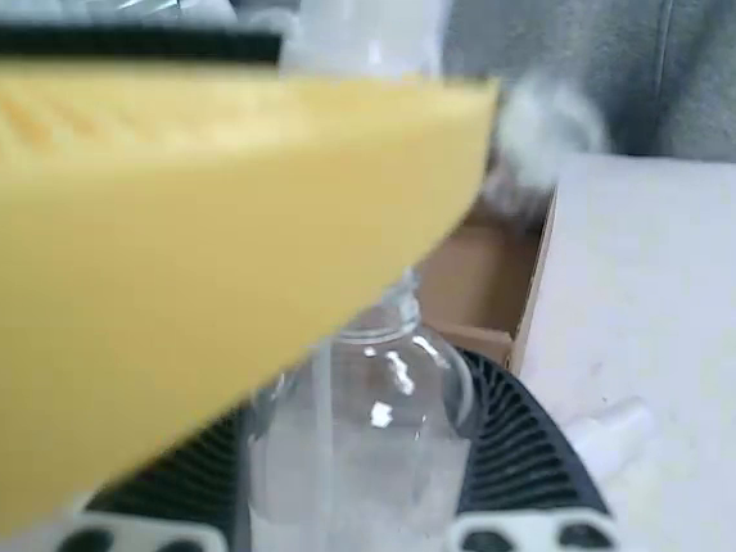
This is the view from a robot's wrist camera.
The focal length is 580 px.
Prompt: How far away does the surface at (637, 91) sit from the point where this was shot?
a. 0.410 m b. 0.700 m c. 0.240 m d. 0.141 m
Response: a

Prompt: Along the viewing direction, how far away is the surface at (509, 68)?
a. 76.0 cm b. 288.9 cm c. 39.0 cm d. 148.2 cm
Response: c

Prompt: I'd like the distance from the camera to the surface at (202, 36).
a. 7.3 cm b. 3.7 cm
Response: a

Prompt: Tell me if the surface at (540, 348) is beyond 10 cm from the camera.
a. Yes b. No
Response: a

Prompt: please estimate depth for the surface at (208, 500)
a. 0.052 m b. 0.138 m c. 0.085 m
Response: c

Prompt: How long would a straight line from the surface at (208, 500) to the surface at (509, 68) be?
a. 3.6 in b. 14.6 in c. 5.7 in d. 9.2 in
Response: b

